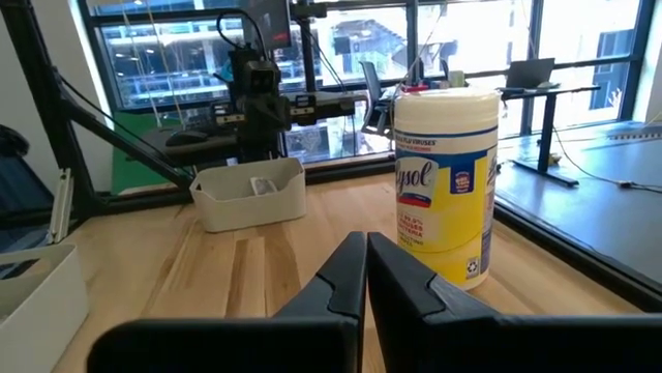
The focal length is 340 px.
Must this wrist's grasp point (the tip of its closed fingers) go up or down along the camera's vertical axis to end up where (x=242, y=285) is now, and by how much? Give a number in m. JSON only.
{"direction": "down", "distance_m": 0.106}

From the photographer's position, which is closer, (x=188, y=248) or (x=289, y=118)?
(x=188, y=248)

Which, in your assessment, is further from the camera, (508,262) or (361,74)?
(361,74)

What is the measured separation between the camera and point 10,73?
2.608 m

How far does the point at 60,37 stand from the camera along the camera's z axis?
2.722 m

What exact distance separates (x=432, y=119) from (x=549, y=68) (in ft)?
10.339

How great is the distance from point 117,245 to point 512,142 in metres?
4.188

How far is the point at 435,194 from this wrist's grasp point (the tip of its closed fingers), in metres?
0.241

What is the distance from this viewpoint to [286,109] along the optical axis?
1.868ft

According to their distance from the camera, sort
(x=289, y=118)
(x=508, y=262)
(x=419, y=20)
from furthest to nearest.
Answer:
(x=419, y=20)
(x=289, y=118)
(x=508, y=262)

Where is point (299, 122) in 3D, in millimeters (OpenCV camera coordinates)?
(-69, -117, 615)

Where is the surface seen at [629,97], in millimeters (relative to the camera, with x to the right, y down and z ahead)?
(3667, -1112, 4160)

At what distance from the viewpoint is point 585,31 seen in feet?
12.523

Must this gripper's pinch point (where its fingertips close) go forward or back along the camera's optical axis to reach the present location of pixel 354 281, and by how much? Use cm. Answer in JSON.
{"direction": "back", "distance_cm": 3.8}

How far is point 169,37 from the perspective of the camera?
3.234 metres

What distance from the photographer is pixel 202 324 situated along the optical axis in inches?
1.38

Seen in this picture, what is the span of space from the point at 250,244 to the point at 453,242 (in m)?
0.311

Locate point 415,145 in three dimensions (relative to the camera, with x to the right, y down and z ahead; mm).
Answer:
(77, -40, 330)

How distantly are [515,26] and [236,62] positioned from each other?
158.47 inches

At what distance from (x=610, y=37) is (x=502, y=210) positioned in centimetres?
483.4

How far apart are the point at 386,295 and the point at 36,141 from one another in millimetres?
3719

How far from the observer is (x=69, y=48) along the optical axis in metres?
2.761

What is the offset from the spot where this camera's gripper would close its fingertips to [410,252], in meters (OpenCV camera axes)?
(0.072, 0.055, 0.269)

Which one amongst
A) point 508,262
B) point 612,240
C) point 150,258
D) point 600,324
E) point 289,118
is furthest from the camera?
point 612,240

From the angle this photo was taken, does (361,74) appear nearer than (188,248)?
No

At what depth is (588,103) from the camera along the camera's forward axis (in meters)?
4.061

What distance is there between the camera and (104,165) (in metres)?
2.846
